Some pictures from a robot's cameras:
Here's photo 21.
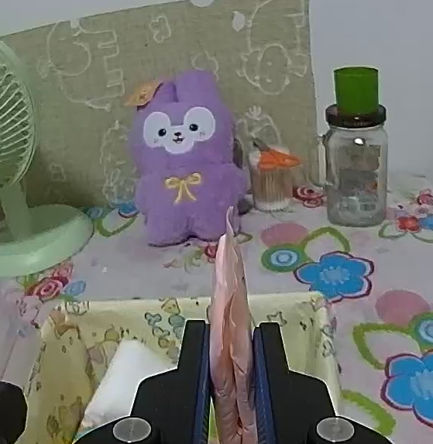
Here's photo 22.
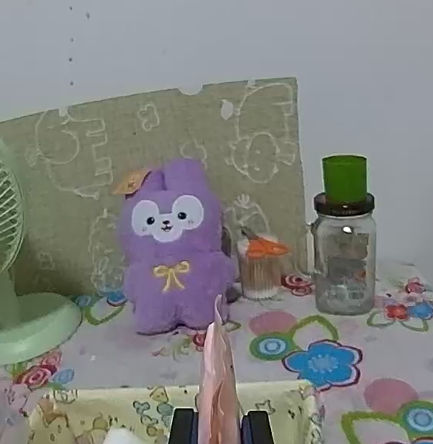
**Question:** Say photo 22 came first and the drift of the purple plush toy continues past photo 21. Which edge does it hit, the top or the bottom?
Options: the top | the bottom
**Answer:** the top

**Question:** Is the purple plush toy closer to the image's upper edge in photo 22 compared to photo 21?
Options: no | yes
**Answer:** no

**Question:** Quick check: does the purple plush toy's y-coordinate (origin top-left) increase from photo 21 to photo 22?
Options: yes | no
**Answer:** yes

